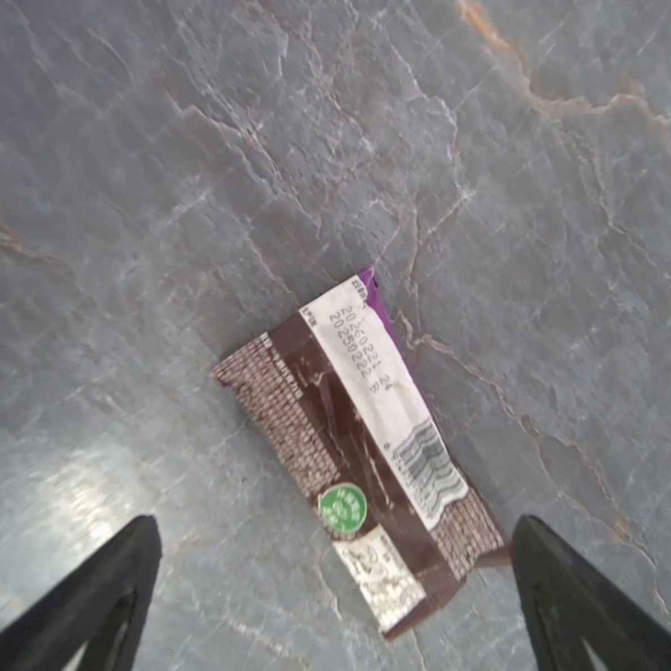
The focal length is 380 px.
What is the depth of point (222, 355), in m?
0.129
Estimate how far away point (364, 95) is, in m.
0.129
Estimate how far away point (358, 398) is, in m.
0.120
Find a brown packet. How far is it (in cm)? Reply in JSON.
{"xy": [322, 383], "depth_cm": 11.9}
